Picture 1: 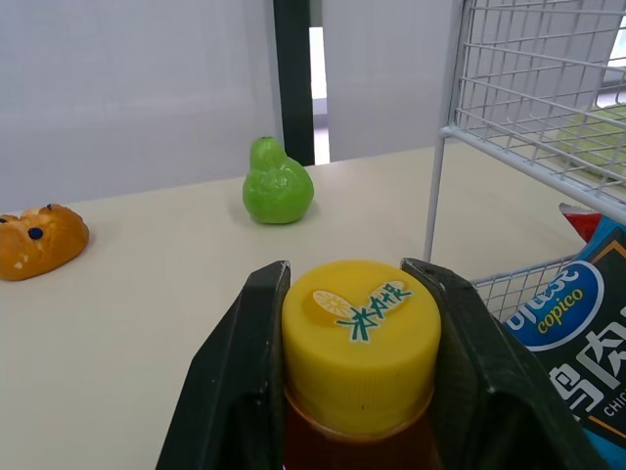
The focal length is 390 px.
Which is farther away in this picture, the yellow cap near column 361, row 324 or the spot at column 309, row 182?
spot at column 309, row 182
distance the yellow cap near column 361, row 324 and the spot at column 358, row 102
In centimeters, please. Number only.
67.8
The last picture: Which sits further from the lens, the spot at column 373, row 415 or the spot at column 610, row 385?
spot at column 610, row 385
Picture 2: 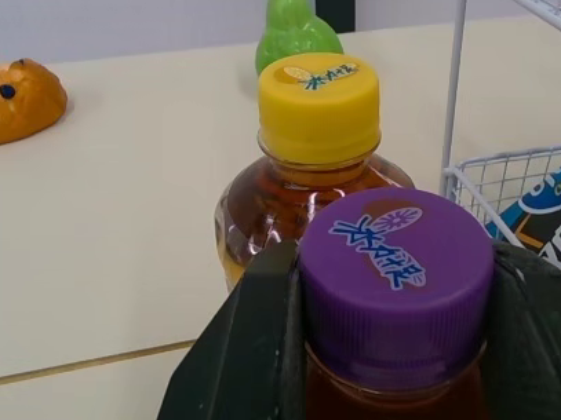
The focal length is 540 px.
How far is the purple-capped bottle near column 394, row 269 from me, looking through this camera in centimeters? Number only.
7.9
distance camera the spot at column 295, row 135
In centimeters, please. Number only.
12.6
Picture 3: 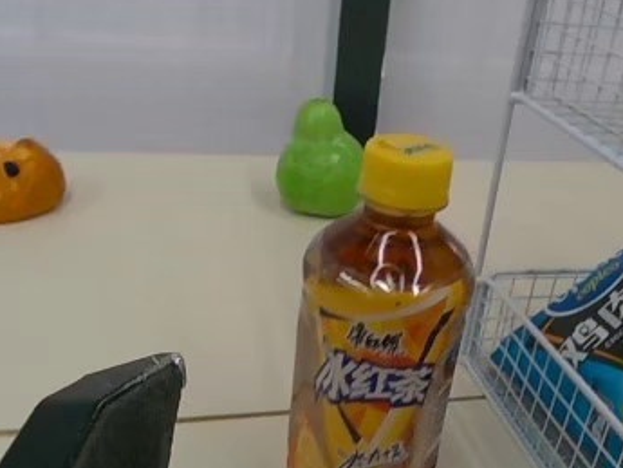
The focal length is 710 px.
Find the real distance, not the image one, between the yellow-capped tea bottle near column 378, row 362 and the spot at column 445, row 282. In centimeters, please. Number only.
3.6
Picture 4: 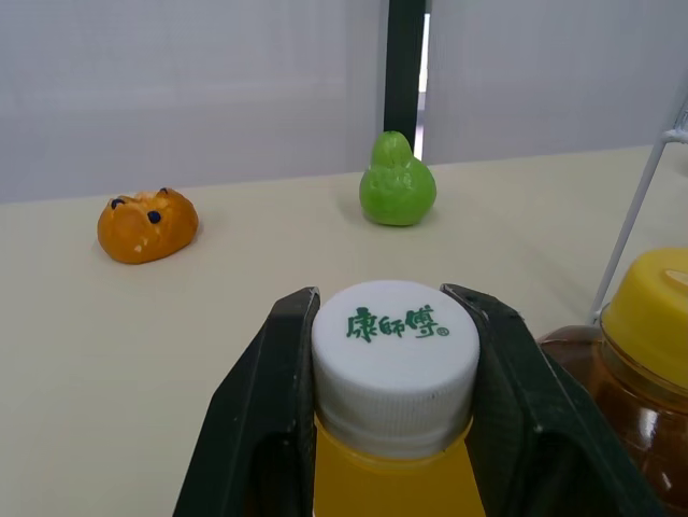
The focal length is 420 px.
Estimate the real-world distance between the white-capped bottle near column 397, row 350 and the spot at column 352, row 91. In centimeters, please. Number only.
63.1
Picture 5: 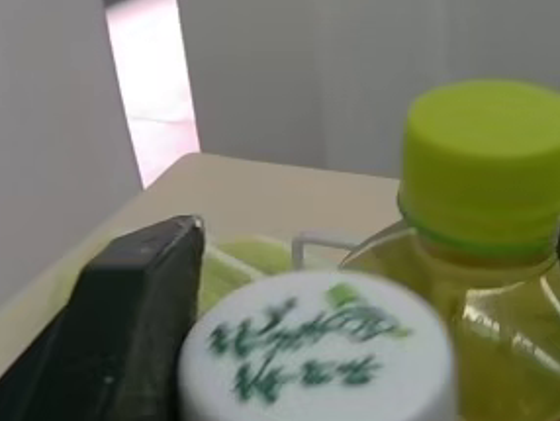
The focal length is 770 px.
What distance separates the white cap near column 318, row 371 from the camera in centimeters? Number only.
7.6
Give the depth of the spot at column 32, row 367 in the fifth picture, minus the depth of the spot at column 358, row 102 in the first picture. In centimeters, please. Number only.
-62.5
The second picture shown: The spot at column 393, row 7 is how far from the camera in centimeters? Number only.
72.4
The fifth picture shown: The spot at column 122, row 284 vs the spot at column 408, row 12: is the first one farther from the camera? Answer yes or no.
no
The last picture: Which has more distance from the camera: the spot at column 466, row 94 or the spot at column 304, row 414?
spot at column 466, row 94
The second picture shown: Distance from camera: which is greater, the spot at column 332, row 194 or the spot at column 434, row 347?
spot at column 332, row 194
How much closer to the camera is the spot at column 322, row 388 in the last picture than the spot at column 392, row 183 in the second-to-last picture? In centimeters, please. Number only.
31.5
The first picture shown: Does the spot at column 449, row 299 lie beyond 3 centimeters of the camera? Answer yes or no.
yes
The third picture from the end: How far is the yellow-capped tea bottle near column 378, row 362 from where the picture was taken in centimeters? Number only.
24.1
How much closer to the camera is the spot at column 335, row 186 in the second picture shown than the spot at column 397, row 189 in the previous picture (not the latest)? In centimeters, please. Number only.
25.3
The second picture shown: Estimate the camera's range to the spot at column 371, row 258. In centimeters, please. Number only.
8.1
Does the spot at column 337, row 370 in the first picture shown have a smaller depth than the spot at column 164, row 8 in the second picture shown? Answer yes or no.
yes
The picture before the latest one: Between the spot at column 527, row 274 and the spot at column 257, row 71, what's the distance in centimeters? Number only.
46.6
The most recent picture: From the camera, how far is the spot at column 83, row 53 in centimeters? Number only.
91.4
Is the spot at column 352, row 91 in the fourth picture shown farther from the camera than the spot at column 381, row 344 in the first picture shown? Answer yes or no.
yes
